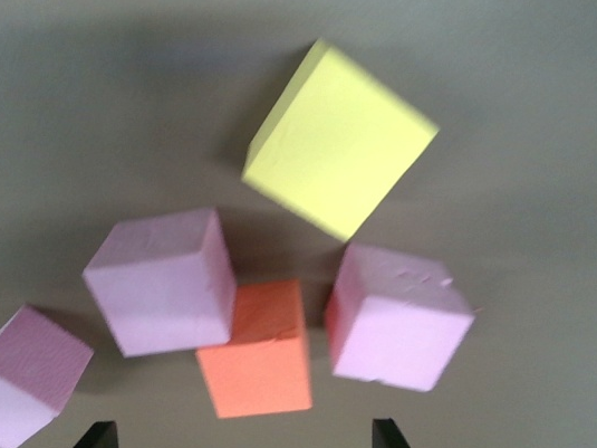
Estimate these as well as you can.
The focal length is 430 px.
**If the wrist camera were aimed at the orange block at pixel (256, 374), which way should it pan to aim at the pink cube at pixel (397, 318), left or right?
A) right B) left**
A

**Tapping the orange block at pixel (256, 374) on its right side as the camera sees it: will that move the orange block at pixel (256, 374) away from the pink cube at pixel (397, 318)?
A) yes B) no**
A

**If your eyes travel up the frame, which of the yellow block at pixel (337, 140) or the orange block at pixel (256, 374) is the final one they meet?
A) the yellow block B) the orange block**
A

